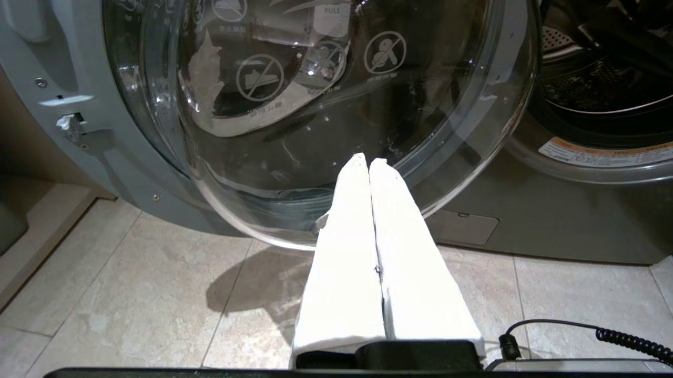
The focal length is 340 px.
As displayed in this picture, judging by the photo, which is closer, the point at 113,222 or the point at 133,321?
the point at 133,321

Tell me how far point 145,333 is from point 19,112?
0.576 meters

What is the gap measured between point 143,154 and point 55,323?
738 millimetres

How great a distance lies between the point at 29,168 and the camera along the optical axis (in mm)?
962

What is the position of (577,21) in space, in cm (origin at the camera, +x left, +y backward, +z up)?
(-71.1, -100.3, 50.4)

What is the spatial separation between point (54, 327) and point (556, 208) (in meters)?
1.174

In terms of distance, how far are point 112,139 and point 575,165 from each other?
778 millimetres

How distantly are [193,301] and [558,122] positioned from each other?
88.3cm

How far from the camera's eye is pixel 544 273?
34.55 inches

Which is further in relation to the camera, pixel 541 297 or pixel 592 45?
pixel 592 45

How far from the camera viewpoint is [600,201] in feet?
2.343

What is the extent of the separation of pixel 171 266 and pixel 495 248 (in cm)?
85.1

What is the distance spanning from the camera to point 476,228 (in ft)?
2.761

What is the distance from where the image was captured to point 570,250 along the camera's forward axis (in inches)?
33.62

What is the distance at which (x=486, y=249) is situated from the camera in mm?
902

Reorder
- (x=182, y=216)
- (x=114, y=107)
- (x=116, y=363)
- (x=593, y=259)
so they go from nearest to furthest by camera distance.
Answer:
1. (x=114, y=107)
2. (x=182, y=216)
3. (x=116, y=363)
4. (x=593, y=259)

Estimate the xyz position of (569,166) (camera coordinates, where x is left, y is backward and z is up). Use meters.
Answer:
(-0.469, -0.682, 0.051)

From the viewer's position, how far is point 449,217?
0.832m

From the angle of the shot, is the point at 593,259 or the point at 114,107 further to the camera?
the point at 593,259

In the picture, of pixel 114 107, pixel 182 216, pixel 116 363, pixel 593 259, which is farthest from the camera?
pixel 593 259

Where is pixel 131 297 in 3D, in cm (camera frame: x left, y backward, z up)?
(50.5, -84.1, -26.1)

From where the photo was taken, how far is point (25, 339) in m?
0.778

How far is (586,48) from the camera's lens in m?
1.015
